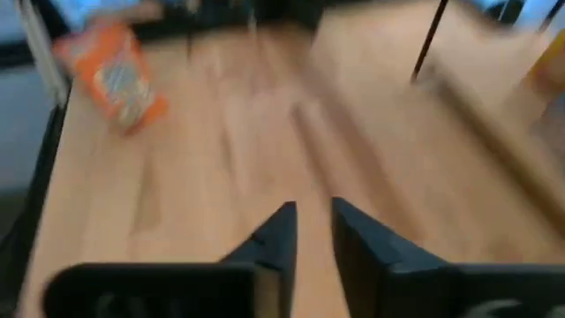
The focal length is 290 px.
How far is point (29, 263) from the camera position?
0.293m

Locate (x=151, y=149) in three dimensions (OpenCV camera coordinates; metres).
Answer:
(-0.178, -0.013, 0.372)

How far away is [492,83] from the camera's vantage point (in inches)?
14.19

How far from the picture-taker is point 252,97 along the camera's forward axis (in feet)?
1.392

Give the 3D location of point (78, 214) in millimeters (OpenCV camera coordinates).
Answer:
(-238, 62, 322)

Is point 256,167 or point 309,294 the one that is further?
point 256,167

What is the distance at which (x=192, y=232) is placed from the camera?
1.006 ft

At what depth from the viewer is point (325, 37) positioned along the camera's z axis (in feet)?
1.660

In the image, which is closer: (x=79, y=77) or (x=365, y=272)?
(x=365, y=272)

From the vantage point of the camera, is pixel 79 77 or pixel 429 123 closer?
pixel 79 77

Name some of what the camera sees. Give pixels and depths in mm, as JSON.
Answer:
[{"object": "orange cereal box", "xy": [110, 74], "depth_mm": 325}]

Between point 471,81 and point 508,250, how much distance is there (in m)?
0.208

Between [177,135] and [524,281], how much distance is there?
0.395m

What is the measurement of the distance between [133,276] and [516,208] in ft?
1.282

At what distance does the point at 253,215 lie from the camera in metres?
0.317

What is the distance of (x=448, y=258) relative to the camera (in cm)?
28.5

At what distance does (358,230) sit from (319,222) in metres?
0.241

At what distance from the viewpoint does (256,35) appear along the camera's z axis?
0.515 metres
